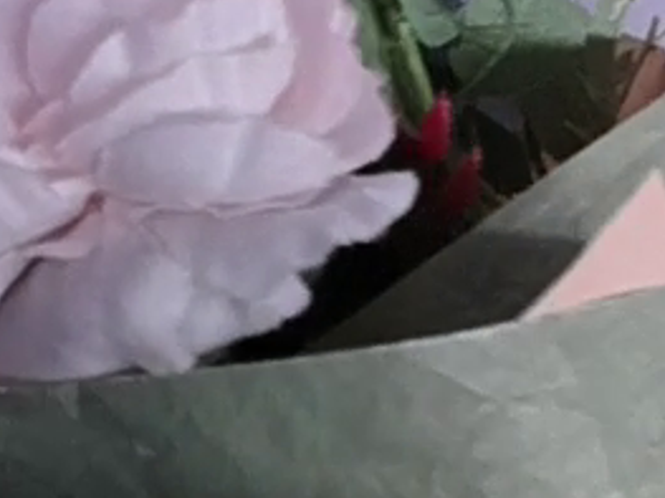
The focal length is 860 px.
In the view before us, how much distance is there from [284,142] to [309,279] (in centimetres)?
1.5

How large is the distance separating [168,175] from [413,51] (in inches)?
3.51

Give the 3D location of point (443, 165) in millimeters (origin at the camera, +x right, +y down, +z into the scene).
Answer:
(18, -14, 141)

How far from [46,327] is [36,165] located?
18 mm

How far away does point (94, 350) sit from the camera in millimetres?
85

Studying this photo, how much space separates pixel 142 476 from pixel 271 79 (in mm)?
45

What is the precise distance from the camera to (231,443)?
0.088 meters

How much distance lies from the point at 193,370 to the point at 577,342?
1.76 inches

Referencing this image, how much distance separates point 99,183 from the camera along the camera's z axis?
79 mm

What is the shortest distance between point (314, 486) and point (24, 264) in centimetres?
3.8

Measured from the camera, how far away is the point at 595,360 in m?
0.100

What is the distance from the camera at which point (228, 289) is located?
0.275 ft

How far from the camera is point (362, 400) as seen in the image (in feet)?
0.289

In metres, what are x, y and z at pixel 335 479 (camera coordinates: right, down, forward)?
(0.000, 0.025, 0.090)

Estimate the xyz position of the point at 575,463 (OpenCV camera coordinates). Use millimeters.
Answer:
(29, 25, 97)

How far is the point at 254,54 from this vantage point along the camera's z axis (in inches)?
3.26

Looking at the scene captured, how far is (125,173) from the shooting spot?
7.8 centimetres

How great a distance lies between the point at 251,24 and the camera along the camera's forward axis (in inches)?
3.28
